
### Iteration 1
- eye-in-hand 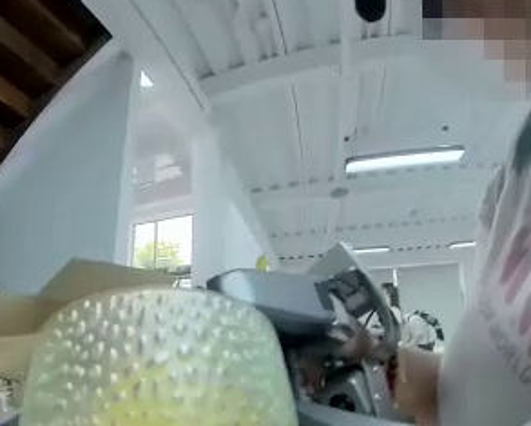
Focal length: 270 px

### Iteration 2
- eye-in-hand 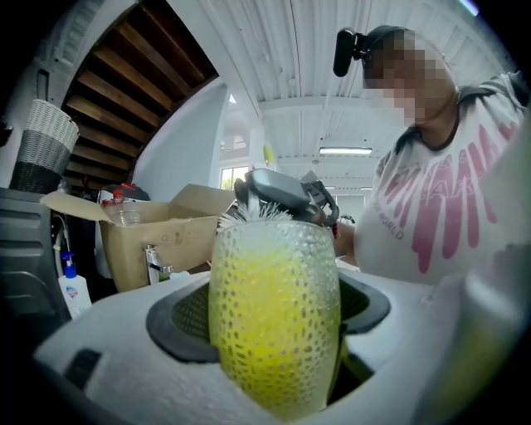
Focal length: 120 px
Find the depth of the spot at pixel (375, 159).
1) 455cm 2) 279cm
2) 279cm
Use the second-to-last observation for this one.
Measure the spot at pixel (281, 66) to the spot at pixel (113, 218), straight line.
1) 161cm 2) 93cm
1) 161cm
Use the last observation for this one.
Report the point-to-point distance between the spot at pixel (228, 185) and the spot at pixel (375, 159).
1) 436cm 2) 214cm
1) 436cm
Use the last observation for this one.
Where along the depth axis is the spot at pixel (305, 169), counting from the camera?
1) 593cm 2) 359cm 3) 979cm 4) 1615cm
2) 359cm
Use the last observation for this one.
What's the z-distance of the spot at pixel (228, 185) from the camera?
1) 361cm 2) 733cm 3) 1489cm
1) 361cm
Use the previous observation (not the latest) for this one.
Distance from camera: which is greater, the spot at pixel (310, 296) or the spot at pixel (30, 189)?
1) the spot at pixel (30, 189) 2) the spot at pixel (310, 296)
1) the spot at pixel (30, 189)
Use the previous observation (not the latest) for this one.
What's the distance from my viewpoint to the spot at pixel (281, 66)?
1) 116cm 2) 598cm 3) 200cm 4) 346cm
3) 200cm
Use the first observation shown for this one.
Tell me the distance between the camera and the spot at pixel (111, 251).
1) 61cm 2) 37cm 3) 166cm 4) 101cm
4) 101cm
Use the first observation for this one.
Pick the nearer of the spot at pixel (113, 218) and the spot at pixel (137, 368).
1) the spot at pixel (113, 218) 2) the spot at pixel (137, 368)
2) the spot at pixel (137, 368)
